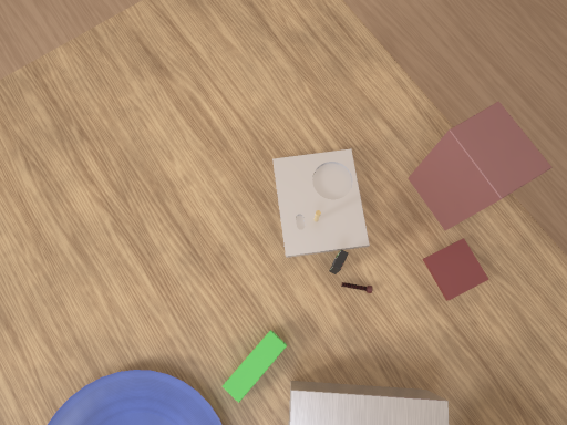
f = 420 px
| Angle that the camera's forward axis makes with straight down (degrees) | 14 |
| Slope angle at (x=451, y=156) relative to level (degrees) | 90 |
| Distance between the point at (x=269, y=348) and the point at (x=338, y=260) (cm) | 12.4 |
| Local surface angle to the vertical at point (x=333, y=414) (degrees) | 90 |
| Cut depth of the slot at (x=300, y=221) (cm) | 0.4 |
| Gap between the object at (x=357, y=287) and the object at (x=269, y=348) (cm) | 9.3 |
